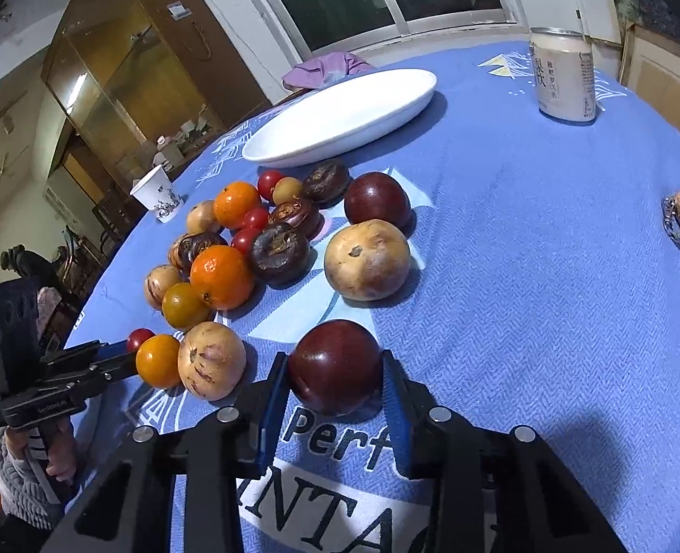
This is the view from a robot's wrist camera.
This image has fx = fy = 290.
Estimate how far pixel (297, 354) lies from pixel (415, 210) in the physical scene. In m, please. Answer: I get 0.123 m.
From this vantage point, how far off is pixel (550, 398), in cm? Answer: About 8.4 cm.
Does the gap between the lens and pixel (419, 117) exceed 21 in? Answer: No
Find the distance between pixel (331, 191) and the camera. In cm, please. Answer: 21.8 cm or so.
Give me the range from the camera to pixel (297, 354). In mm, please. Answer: Somewhere near 109 mm.
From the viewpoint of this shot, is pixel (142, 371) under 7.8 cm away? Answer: No
